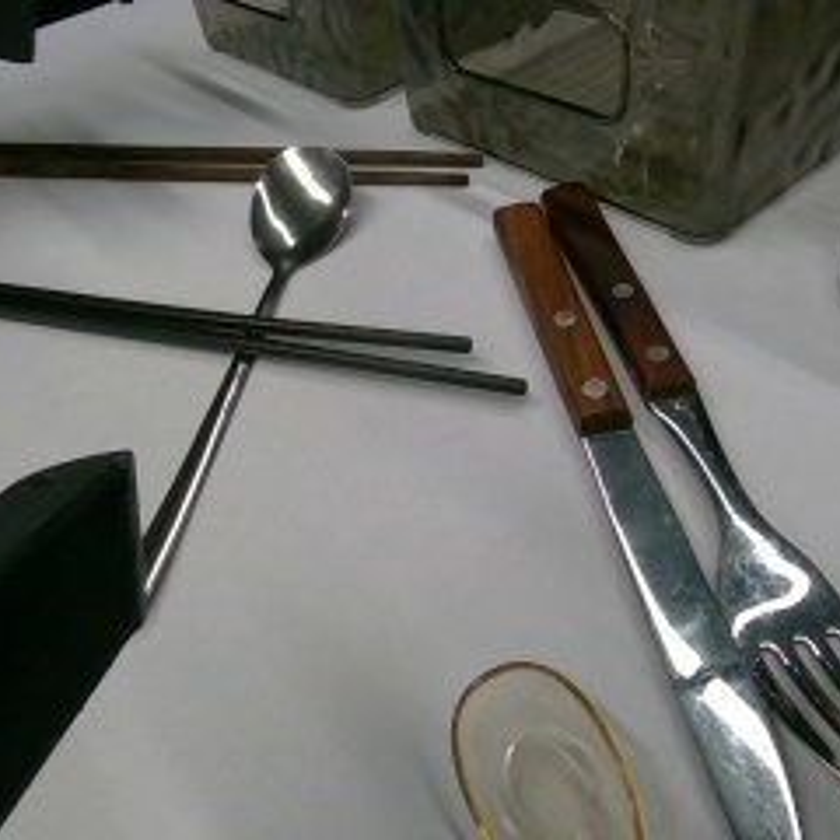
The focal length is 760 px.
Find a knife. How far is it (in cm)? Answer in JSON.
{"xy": [719, 694], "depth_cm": 13.7}
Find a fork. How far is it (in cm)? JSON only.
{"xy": [796, 628], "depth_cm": 14.3}
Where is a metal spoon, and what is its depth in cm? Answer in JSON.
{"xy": [299, 197], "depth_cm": 26.1}
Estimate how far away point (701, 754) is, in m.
0.131
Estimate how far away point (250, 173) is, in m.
0.305
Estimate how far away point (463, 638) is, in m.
0.154
